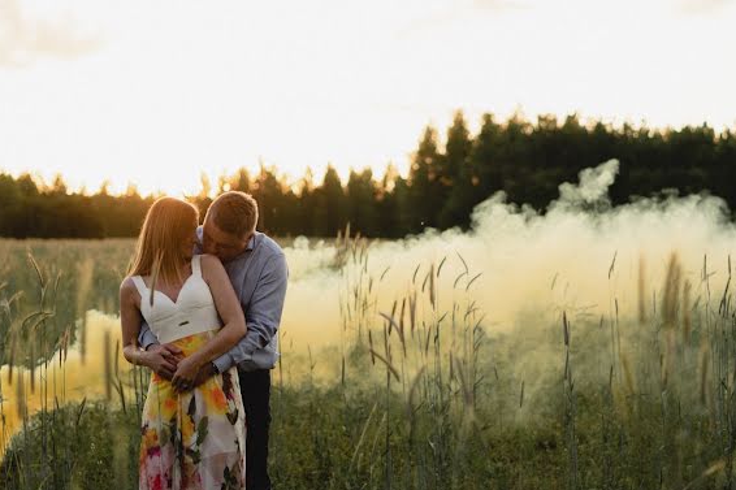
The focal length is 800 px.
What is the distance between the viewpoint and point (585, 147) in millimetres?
33993

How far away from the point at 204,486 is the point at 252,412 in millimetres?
563

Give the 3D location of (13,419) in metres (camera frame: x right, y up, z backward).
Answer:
(-2.19, -1.08, -5.01)

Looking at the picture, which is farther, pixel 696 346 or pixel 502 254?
pixel 502 254

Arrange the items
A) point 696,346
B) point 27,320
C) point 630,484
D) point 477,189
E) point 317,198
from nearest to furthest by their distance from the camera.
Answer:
point 27,320 → point 630,484 → point 696,346 → point 477,189 → point 317,198

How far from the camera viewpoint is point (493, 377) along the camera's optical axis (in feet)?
26.0

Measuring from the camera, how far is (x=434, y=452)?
3.75m

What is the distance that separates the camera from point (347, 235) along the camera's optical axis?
659 centimetres

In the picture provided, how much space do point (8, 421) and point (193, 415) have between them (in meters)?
1.33

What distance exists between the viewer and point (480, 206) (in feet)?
115

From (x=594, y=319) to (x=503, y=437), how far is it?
4519 mm

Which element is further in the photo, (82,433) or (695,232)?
(695,232)

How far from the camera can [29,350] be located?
2.92m

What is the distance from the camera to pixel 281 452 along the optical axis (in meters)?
6.05

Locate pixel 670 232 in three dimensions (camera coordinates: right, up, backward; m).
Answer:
(4.98, 0.21, -13.07)

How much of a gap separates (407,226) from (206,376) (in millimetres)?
37619

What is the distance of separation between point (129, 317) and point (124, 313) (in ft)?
0.11

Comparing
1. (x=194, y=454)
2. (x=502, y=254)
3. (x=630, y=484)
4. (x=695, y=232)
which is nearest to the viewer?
(x=194, y=454)

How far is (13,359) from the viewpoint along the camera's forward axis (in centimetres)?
258

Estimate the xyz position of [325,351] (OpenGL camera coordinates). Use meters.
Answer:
(-0.45, -1.15, -8.67)

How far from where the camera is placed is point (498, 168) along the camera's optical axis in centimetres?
3590

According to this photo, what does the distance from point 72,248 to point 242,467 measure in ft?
89.9

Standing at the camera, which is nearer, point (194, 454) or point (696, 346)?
point (194, 454)
